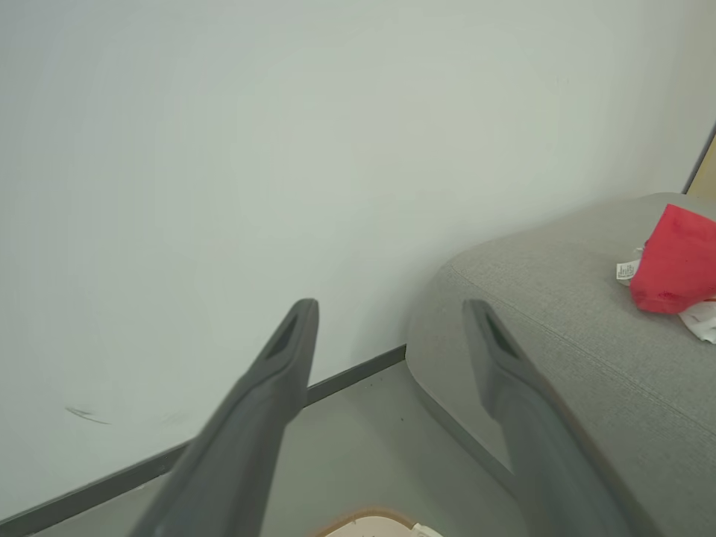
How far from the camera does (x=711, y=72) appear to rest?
988 mm

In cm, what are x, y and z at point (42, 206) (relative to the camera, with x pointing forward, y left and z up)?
(34.7, 28.7, 5.7)

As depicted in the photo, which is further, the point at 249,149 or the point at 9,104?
the point at 249,149

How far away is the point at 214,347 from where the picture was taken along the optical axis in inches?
20.88

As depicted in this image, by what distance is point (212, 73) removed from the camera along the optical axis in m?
0.362

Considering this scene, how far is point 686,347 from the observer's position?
34.8 cm

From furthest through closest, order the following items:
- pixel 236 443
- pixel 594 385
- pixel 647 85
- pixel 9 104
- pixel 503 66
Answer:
pixel 647 85, pixel 503 66, pixel 594 385, pixel 9 104, pixel 236 443

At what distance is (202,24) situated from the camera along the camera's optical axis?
1.104ft

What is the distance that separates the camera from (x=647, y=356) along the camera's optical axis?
1.151ft

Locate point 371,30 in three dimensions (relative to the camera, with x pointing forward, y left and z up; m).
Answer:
(0.415, -0.015, 0.279)

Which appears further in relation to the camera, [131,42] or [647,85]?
[647,85]

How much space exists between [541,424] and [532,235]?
589 mm

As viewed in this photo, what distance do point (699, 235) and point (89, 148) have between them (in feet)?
2.110

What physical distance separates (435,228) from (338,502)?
18.44 inches

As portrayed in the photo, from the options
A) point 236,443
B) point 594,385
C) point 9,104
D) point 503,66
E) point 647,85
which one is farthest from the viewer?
point 647,85

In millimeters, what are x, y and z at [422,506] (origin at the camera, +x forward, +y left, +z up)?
(549, -98, -365)

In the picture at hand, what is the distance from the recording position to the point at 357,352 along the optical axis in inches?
28.40

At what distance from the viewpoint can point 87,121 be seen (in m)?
0.333

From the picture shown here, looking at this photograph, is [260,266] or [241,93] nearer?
[241,93]

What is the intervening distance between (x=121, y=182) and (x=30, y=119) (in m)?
0.083

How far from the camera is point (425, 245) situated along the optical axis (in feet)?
2.191

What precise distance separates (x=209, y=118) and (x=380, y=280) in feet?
1.221

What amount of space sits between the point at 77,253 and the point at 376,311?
0.448 metres
